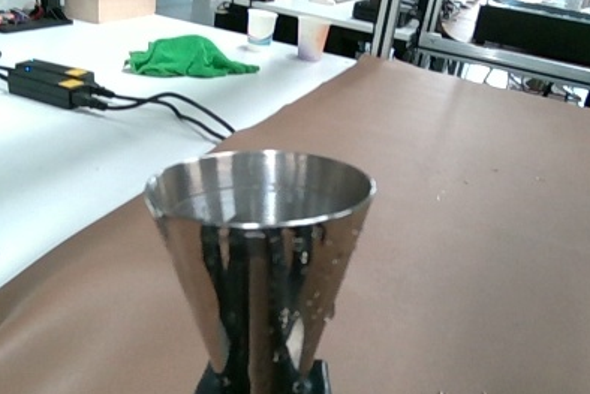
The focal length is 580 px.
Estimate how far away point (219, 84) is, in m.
1.016
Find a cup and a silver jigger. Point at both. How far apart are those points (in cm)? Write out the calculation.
Cup: at (313, 29), depth ≈ 127.9 cm
Silver jigger: at (259, 228), depth ≈ 10.0 cm
Difference in the image plane ≈ 36.9 cm
Depth difference = 127.9 - 10.0 = 117.9 cm
Distance = sqrt(difference in the image plane^2 + depth difference^2) = sqrt(36.9^2 + 117.9^2) = 123.5 cm
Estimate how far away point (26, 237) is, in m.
0.491
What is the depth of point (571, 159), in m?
0.905
